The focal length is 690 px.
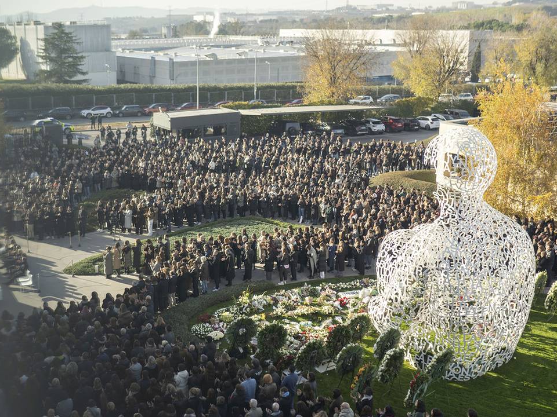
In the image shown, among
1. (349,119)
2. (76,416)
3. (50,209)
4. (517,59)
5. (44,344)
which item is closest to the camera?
(76,416)

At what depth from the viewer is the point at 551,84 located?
7318cm

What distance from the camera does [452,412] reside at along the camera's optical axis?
14.4 metres

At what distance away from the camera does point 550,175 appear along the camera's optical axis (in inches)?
1045

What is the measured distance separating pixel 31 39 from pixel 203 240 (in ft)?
28.9

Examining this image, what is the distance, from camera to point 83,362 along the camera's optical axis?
520 inches

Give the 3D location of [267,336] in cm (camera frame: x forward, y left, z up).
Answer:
(1546, 25, -288)

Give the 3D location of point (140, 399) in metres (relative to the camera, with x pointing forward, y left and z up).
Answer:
(12.71, 2.55, -3.54)

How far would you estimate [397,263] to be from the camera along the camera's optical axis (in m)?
15.8

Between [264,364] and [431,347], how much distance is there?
147 inches

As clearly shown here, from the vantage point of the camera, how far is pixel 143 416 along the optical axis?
1196 centimetres

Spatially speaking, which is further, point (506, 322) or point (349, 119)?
point (349, 119)

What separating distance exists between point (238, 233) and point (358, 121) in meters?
25.1

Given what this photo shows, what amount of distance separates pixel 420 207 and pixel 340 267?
4.90 m

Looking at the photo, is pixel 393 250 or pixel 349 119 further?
pixel 349 119

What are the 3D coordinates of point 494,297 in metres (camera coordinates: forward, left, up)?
(14.87, -4.68, -1.94)

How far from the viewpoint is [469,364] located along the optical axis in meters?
15.4

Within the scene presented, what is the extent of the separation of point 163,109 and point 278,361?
47.8 m

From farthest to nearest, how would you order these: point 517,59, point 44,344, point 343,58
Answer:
1. point 517,59
2. point 343,58
3. point 44,344

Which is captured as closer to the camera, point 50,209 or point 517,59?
point 50,209

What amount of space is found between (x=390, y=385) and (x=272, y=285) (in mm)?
7022

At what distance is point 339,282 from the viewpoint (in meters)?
21.9

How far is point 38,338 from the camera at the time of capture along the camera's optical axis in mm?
14482
